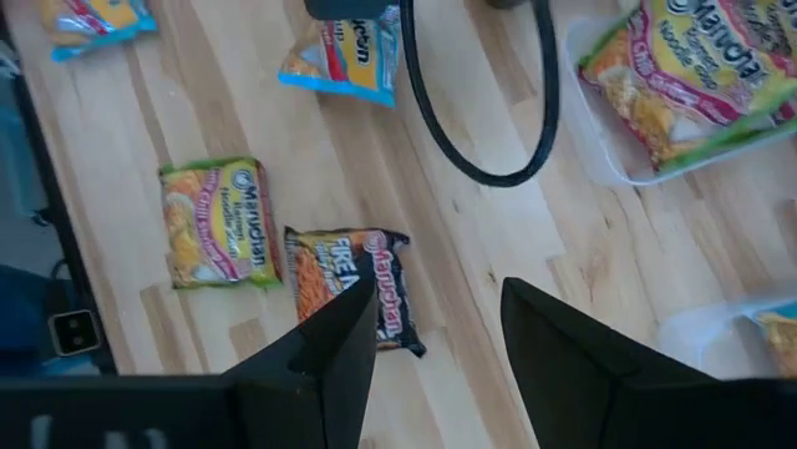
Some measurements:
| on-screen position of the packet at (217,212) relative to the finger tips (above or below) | Above. |
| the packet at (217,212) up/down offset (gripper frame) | Down: 2.7 inches. |
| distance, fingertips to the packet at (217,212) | 13.5 inches. |
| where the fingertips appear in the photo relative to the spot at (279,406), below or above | Above. |
